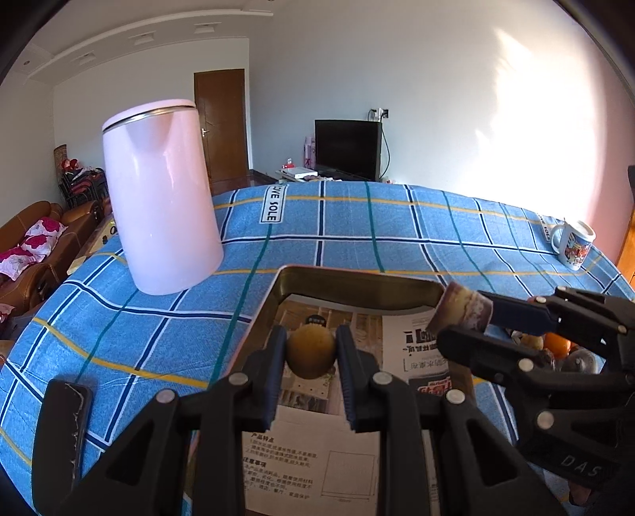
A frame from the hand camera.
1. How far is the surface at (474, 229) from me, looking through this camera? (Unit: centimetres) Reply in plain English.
Maybe 36.1 cm.
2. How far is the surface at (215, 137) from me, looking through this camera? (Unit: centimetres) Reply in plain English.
Maybe 342.9 cm.
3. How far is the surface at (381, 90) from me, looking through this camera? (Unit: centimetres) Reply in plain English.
Maybe 132.2 cm.
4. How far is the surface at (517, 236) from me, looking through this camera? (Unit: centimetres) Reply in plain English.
Maybe 35.6 cm.
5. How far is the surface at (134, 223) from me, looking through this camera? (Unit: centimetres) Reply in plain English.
Maybe 20.4 cm.
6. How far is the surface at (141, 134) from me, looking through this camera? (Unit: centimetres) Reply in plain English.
Maybe 15.8 cm.
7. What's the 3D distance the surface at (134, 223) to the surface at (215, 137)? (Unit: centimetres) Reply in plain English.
It comes to 416.2 cm.
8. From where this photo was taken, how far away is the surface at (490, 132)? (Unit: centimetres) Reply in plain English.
Approximately 83.8 cm.
